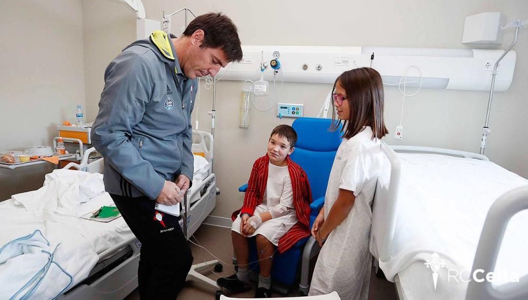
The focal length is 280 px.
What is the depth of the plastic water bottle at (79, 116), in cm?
278.9
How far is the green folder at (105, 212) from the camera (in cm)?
167.8
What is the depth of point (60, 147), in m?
2.621
